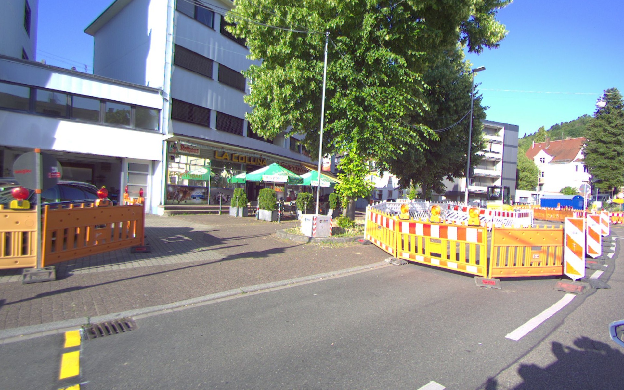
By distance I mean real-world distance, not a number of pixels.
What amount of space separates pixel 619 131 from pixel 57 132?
87994mm

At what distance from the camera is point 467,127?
17.3 meters

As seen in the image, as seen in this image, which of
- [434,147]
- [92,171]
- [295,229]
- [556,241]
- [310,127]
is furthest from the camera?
[92,171]

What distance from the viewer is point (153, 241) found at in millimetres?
8466

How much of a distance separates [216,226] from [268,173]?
4.99 meters

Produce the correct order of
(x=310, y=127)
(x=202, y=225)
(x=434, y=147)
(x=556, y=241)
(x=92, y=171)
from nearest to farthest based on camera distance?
1. (x=556, y=241)
2. (x=202, y=225)
3. (x=310, y=127)
4. (x=434, y=147)
5. (x=92, y=171)

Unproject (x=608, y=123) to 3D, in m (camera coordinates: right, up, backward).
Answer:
(57.71, 13.90, -62.79)

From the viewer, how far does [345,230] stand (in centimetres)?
1063

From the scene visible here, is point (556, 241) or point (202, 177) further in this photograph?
point (202, 177)

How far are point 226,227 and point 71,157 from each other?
42.4 ft

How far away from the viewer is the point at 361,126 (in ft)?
36.9

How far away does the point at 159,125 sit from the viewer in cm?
1577

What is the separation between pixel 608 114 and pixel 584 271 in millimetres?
77675

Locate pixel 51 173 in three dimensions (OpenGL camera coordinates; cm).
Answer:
(-433, 38, -526)

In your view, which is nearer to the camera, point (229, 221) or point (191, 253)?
point (191, 253)

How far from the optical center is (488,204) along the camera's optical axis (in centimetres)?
1839

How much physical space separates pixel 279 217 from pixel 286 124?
6.38 m

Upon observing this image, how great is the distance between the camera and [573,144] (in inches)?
2697

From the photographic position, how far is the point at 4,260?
5026mm

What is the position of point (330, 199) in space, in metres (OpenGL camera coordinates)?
(0.97, -0.12, -19.70)

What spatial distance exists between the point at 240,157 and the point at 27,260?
593 inches

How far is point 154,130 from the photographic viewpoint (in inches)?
617
